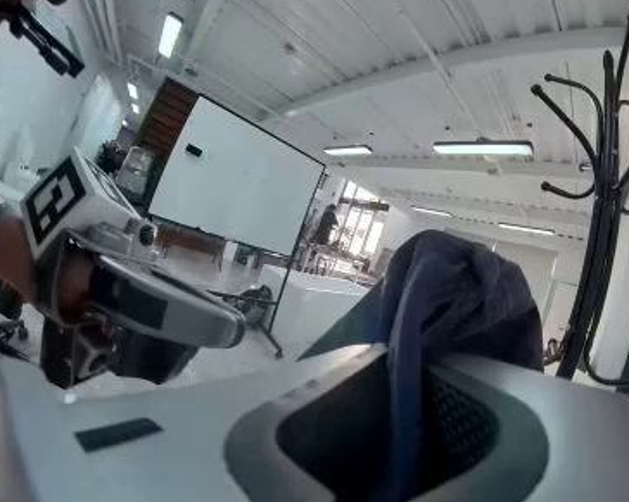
Give me the range from the camera to the spot at pixel [322, 95]. Give it in metres. -> 3.13 metres
which one closer to camera, the rack @ [609, 216] or the spot at pixel [228, 92]? -> the rack @ [609, 216]
How far is the rack @ [609, 216] to the spot at pixel [419, 97] (metres)? -> 2.72 metres
The spot at pixel [322, 95] is how far from the spot at pixel [196, 278] (metres)? -> 2.99 metres
More than 1.7 metres between the camera and the spot at pixel [419, 97]? Answer yes or no. -> yes
Not the pixel distance, the real one: how far is the spot at pixel [597, 68] from the spot at pixel [228, 92] (metres)? -> 4.96 metres
Tell me the distance from the viewpoint to the spot at pixel [196, 278]. Give it in metres. -> 3.69 metres
what's the real distance the spot at pixel [355, 107] to the spot at pixel [358, 40]
Give it in metres. -> 1.22 metres
